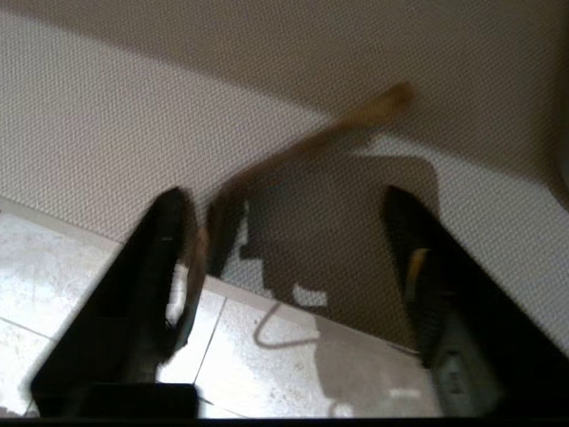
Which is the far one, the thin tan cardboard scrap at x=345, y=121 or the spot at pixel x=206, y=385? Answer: the spot at pixel x=206, y=385
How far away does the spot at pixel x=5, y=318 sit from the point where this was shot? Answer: about 20.5 in
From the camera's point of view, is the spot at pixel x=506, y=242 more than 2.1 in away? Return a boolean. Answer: true
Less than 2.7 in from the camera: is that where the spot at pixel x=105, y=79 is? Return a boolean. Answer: false
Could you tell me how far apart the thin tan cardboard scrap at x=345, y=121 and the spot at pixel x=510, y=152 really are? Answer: about 2.2 in
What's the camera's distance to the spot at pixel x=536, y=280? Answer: about 5.0 in
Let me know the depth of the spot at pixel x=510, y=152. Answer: about 5.3 in
